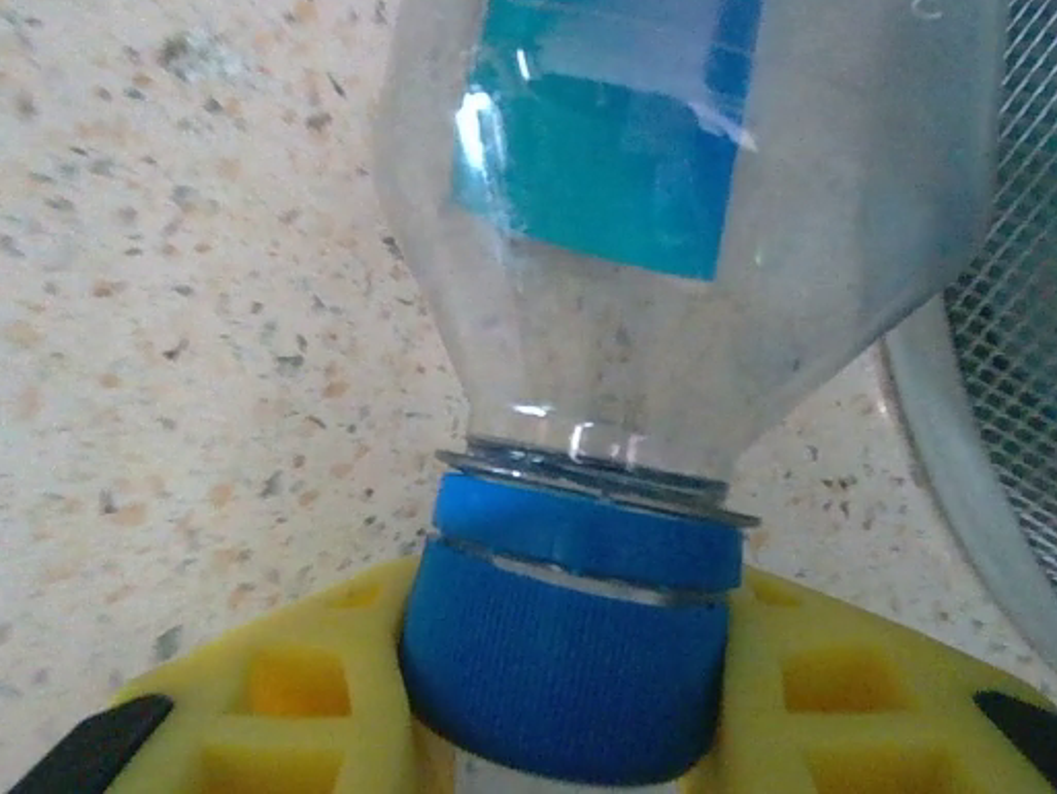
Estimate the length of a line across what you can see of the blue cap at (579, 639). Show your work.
Physical size ≈ 2.8 cm
Endpoints: (409, 606), (722, 667)
Size in the image = sqrt((722 - 409)^2 + (667 - 606)^2) = 319 px
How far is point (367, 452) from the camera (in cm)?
11.6
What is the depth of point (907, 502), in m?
0.14
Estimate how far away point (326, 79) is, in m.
0.12
